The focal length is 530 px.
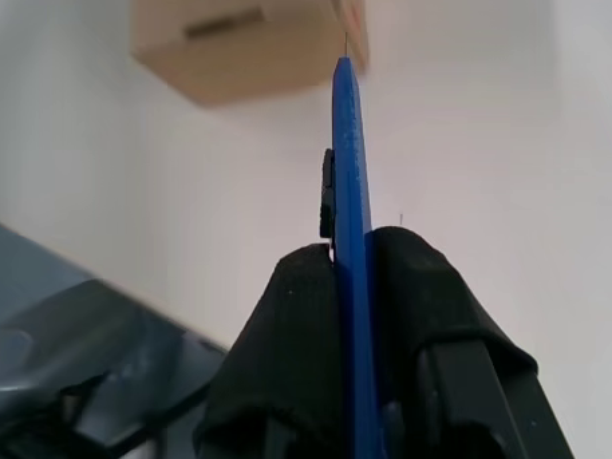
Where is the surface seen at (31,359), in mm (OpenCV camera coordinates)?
(-231, 110, 460)

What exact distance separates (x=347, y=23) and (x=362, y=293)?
0.165 m

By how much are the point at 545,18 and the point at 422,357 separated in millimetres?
235

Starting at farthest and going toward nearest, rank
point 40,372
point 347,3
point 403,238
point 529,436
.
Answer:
point 40,372
point 347,3
point 403,238
point 529,436

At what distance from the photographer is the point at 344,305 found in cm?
7.2

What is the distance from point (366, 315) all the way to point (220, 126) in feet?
0.719

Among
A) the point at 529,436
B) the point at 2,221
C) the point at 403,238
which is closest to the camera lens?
the point at 529,436

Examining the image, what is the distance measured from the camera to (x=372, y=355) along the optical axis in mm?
67

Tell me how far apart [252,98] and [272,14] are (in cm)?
6.8

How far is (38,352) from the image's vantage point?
46.5cm

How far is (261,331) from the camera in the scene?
66 mm

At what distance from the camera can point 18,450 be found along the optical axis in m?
0.397

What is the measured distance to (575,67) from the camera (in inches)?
9.07

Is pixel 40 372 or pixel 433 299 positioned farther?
pixel 40 372

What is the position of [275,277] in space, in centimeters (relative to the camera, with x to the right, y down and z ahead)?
(-0.4, 0.7, 7.7)

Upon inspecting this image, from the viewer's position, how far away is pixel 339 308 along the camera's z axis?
0.072 metres

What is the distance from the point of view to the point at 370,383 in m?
0.064

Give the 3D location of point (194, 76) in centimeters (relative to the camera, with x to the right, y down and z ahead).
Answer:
(-5.1, -7.1, 24.5)

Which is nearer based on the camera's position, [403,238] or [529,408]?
[529,408]

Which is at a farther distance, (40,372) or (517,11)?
(40,372)

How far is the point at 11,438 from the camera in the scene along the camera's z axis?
406 mm
